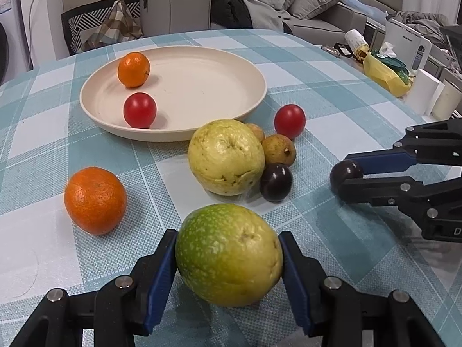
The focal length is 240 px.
The side of the image the yellow-green fruit at (229,253) must move toward to reach the yellow bag at (383,75) is the right.
As the camera sees it, getting the cream plate at (196,85) to the red tomato at (140,107) takes a move of 3.6 centimeters left, 4.7 centimeters down and 8.1 centimeters back.
Pushing the yellow bag at (383,75) to the yellow-green fruit at (229,253) moves it, in depth from the camera, closer
The vertical direction in the picture that takes the red tomato at (140,107) to the yellow-green fruit at (229,253) is down.
Toward the yellow-green fruit at (229,253), the yellow bag at (383,75) must move in the image in this vertical direction: down.
